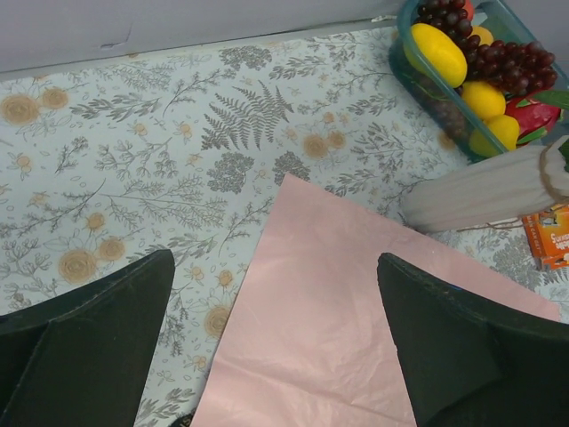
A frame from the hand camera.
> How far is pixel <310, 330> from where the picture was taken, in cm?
about 47.7 centimeters
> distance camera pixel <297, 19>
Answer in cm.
about 55.8 centimeters
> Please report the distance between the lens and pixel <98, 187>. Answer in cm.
about 42.8 centimeters
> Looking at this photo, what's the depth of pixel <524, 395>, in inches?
about 2.4 inches
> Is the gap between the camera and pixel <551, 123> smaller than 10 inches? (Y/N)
N
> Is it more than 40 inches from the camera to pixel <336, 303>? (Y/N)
N
